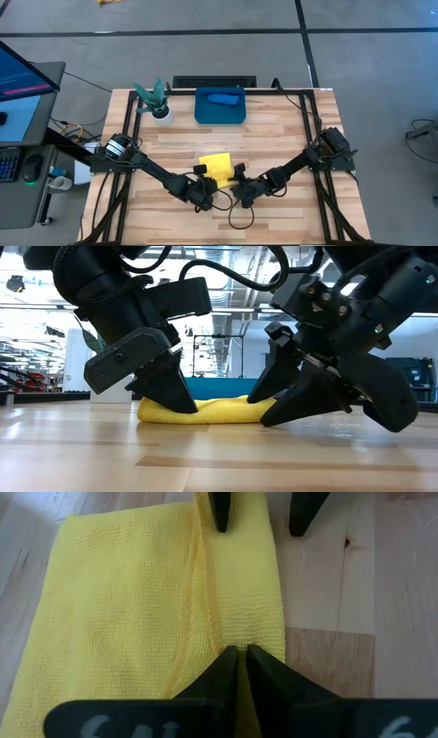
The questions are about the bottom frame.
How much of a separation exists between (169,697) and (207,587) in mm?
58

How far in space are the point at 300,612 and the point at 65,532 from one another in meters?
0.160

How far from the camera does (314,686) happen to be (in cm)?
6.5

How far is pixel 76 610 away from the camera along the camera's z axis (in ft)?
0.435

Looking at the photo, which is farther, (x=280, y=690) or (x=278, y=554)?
(x=278, y=554)

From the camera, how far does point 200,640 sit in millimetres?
110

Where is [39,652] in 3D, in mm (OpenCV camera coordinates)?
(-108, 21, 131)

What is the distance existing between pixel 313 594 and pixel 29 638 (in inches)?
6.66

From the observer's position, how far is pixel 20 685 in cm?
12.6

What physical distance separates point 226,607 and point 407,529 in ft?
0.312

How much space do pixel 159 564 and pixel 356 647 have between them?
10.9cm

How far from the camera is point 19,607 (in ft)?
0.526

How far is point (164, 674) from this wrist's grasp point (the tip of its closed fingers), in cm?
4.0

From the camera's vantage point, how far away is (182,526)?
0.425ft

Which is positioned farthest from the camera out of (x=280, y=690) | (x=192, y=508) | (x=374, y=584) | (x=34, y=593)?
(x=34, y=593)

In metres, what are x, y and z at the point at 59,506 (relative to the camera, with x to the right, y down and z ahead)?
(-0.131, -0.090, 0.178)

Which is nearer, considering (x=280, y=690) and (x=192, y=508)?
(x=280, y=690)

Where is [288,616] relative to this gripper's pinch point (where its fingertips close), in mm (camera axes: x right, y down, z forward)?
(23, -20, 0)

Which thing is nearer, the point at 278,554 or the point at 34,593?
the point at 278,554

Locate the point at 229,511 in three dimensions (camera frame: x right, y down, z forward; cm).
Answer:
(0.4, -5.9, 12.3)

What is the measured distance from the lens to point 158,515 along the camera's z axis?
0.435 feet

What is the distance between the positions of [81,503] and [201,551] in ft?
0.407

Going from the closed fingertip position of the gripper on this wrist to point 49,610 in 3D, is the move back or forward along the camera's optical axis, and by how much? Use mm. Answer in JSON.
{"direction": "forward", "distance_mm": 29}

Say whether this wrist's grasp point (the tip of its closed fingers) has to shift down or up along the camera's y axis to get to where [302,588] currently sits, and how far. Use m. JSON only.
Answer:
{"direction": "up", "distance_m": 0.033}

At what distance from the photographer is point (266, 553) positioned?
11.3 cm

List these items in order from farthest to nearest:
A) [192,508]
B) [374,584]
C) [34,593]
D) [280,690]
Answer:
1. [34,593]
2. [192,508]
3. [374,584]
4. [280,690]

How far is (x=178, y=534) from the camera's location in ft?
0.423
